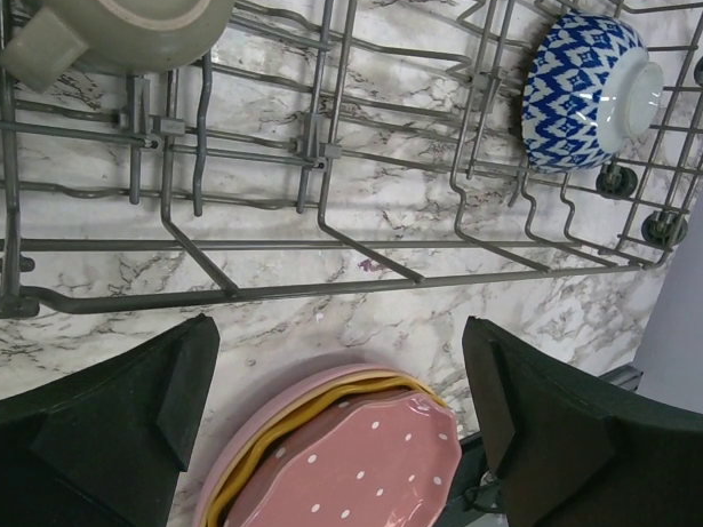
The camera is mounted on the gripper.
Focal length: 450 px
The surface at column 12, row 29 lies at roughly 6 inches from the camera.
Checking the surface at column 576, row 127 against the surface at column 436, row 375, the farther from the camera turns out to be the surface at column 436, row 375.
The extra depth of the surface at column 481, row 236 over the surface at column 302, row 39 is 6 inches.
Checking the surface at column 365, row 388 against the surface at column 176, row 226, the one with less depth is the surface at column 176, row 226.
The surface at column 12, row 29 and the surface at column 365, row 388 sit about 9 inches from each other.
